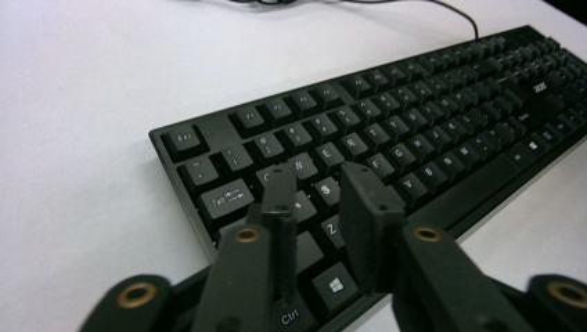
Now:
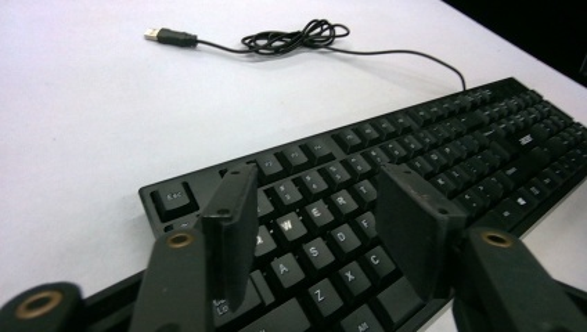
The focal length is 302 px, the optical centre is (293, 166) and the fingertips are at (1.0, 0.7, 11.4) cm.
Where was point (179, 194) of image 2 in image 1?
[189, 136]
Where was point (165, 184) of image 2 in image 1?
[175, 127]
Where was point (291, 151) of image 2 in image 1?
[299, 96]
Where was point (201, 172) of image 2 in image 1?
[209, 116]
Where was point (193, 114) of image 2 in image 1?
[198, 63]
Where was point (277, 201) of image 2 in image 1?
[287, 142]
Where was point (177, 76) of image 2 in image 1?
[180, 27]
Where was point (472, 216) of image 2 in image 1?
[482, 161]
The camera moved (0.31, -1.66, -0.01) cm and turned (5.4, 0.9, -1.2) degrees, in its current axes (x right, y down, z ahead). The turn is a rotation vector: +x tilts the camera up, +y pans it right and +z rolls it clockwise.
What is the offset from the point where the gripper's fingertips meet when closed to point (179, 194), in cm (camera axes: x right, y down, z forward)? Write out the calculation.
Same point in image 1: (189, 136)
Lens distortion: small
Corrected for the turn = (189, 136) rotated by (-5.4, -0.9, 1.2) degrees = (185, 162)
Parallax in y = 162 - 194 = -32 px
Pixels from centre = 162 - 166 = -4 px
Depth = (focal length · move down - pixels from centre · move ahead) / parallax = (302 · (-1.66) - (-4) · (-0.01)) / (-32) = (-501.32 - 0.04) / (-32) = -501.36 / (-32) = 15.7 cm
Right of the camera = (x - centre x) · depth / focal length = (179 - 293) · 15.7 / 302 = -5.9 cm
Down from the camera = (y - centre y) · depth / focal length = (194 - 166) · 15.7 / 302 = 1.5 cm
Offset = (right, down, depth) - fingertips = (-5.9, 1.5, 15.7) - (1.0, 0.7, 11.4) = (-6.9, 0.8, 4.3) cm
Would closing now pinch that exact spot? no
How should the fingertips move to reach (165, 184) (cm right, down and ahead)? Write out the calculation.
Same point in image 1: (175, 127)
Lens distortion: small
Corrected for the turn = (175, 127) rotated by (-5.4, -0.9, 1.2) degrees = (171, 153)
Parallax in y = 153 - 184 = -31 px
Pixels from centre = 153 - 166 = -13 px
Depth = (focal length · move down - pixels from centre · move ahead) / parallax = (302 · (-1.66) - (-13) · (-0.01)) / (-31) = (-501.32 - 0.13) / (-31) = -501.45 / (-31) = 16.2 cm
Right of the camera = (x - centre x) · depth / focal length = (165 - 293) · 16.2 / 302 = -6.9 cm
Down from the camera = (y - centre y) · depth / focal length = (184 - 166) · 16.2 / 302 = 1.0 cm
Offset = (right, down, depth) - fingertips = (-6.9, 1.0, 16.2) - (1.0, 0.7, 11.4) = (-7.9, 0.3, 4.8) cm
Would closing now pinch that exact spot? no
